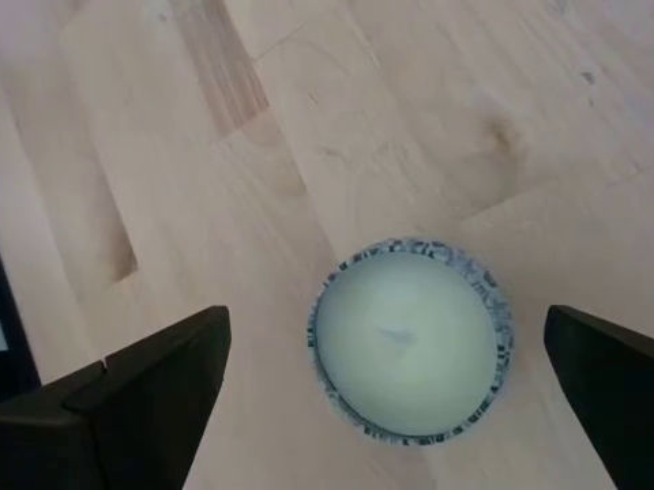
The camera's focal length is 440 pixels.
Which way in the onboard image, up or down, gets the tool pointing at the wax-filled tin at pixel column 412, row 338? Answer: down
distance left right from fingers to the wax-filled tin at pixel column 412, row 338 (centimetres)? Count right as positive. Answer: 1.0
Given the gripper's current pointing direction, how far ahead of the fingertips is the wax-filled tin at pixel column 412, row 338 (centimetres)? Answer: 1.8
